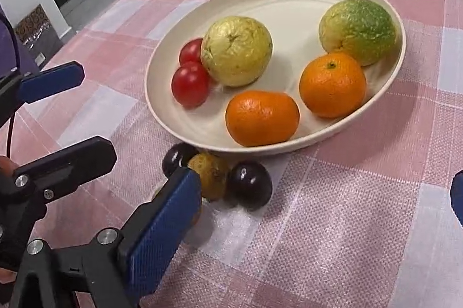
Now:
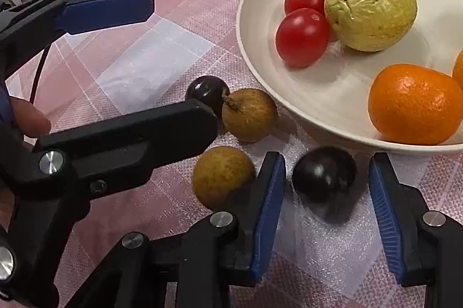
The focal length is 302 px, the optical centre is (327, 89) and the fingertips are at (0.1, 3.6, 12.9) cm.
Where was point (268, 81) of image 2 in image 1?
[167, 122]
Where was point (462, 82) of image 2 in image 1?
[302, 95]
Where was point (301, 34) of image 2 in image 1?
[187, 82]
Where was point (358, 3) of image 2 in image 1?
[218, 51]
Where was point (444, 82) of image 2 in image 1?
[271, 98]
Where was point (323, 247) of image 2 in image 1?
[218, 235]
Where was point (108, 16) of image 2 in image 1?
[53, 86]
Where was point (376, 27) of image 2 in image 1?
[233, 67]
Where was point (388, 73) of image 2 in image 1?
[234, 100]
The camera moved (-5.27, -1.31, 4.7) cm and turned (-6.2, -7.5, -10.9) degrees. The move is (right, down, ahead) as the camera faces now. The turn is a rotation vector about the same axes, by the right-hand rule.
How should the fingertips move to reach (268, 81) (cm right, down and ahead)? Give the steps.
Match in image 1: (167, 122)
Lens distortion: too large to triangulate
Depth ≈ 14.4 cm
Right of the camera = (x − centre x) × depth / focal length = (268 − 327) × 14.4 / 302 = -2.8 cm
Down from the camera = (y − centre y) × depth / focal length = (81 − 89) × 14.4 / 302 = -0.4 cm
From the fingertips = (right, down, depth) − fingertips = (-2.8, -0.4, 14.4) − (0.1, 3.6, 12.9) = (-2.9, -4.0, 1.5) cm
If I closed now, would that point be between the fingertips? no
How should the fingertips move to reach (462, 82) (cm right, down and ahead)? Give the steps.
Match in image 1: (302, 95)
Lens distortion: too large to triangulate
Depth ≈ 13.0 cm
Right of the camera ≈ 6.2 cm
Down from the camera ≈ -0.3 cm
From the fingertips = (right, down, depth) − fingertips = (6.2, -0.3, 13.0) − (0.1, 3.6, 12.9) = (6.1, -3.9, 0.1) cm
If I closed now, would that point be between the fingertips? no
